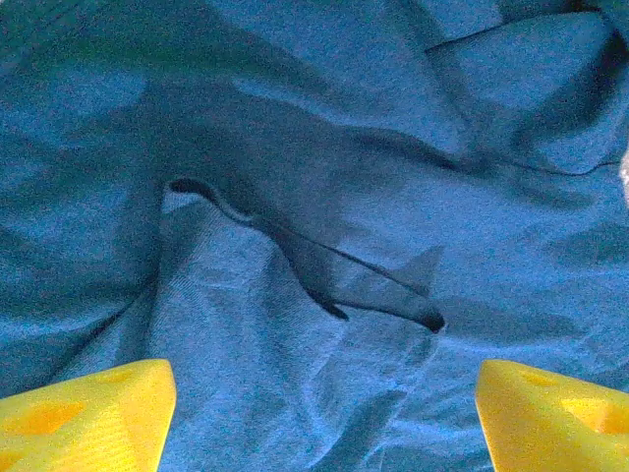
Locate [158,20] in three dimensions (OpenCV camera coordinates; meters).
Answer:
(-0.046, -0.062, 0.108)

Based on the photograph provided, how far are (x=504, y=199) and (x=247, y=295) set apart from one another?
0.119 metres

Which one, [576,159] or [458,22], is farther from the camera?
[576,159]

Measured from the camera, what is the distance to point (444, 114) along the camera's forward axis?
0.150m

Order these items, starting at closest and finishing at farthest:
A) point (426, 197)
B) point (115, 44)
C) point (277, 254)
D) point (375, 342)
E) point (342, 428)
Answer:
point (115, 44)
point (277, 254)
point (426, 197)
point (375, 342)
point (342, 428)

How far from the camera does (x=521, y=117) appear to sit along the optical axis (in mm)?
162

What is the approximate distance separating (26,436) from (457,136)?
157 millimetres

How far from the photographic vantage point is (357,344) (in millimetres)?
179

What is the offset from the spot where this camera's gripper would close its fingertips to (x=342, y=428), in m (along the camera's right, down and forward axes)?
(0.011, 0.067, 0.111)

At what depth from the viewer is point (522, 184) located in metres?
0.172

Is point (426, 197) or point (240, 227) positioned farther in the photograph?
point (426, 197)

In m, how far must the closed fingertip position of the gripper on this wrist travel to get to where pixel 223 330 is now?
0.061

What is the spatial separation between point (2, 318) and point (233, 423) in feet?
0.321

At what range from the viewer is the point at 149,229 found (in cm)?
12.9

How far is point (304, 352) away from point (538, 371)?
0.090 meters

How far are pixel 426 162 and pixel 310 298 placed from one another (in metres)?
0.071

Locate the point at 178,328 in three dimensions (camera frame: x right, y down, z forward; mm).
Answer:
(-50, 32, 135)

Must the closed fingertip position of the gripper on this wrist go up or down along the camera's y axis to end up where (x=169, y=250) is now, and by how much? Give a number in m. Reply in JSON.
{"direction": "up", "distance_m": 0.031}

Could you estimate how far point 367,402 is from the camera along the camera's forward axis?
0.199 metres

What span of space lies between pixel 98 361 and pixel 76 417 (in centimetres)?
8.1

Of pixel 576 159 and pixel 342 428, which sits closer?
pixel 576 159

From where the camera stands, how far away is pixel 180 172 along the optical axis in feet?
0.414

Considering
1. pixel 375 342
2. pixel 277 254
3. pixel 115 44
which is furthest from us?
pixel 375 342

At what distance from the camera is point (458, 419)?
24.1 cm

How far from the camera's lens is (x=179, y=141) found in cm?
12.1

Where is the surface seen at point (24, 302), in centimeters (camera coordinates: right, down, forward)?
(-9.7, 2.2, 12.6)

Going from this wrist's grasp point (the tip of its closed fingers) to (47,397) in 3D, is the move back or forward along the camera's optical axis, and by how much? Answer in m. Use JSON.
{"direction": "back", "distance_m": 0.022}
